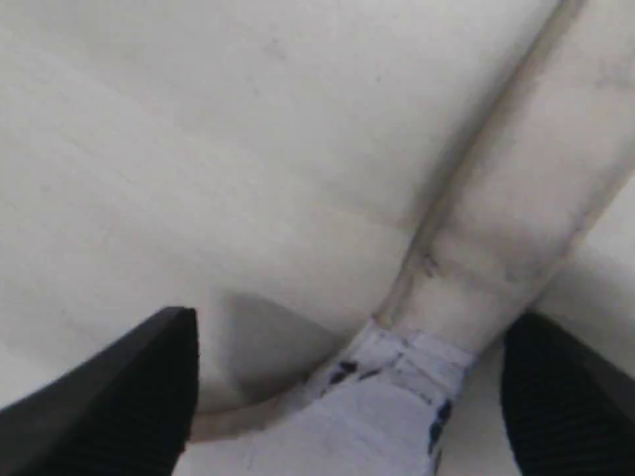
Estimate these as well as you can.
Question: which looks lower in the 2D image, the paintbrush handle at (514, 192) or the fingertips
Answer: The fingertips are lower in the 2D image.

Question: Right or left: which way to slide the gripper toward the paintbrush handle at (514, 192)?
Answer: From what I can see, right.

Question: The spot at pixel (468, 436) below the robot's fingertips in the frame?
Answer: Yes.

